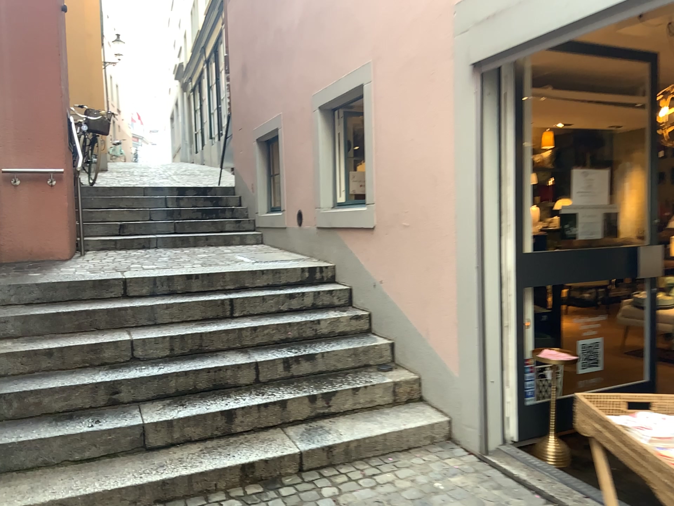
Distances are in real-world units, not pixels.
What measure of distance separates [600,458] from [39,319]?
11.3 feet

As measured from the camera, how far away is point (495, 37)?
2.82 metres

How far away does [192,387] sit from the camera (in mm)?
3430

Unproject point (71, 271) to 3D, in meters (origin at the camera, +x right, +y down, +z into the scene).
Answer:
(-1.99, 0.14, 4.28)

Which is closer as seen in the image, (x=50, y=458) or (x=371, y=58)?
(x=50, y=458)

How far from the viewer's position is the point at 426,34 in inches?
137

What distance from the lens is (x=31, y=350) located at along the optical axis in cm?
356

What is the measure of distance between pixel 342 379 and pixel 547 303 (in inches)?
53.5

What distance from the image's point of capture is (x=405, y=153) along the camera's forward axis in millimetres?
3785

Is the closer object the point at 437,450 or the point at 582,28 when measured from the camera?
the point at 582,28

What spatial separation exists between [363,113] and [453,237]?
1.60 metres

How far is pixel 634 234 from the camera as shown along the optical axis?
11.8ft

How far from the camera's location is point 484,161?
10.2ft

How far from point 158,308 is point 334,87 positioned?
7.48ft

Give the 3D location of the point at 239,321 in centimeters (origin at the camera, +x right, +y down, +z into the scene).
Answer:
(-67, 50, 411)

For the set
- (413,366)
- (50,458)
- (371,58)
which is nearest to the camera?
(50,458)

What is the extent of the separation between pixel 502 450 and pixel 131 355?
7.73 ft

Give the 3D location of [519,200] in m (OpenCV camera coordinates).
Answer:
(1.08, -0.31, 3.24)

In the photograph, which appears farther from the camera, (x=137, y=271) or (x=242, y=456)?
(x=137, y=271)

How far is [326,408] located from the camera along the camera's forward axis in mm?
3459

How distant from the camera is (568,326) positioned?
3.41 metres

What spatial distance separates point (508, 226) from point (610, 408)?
57.7 inches

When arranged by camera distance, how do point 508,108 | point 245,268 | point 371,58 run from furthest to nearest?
point 245,268 > point 371,58 > point 508,108
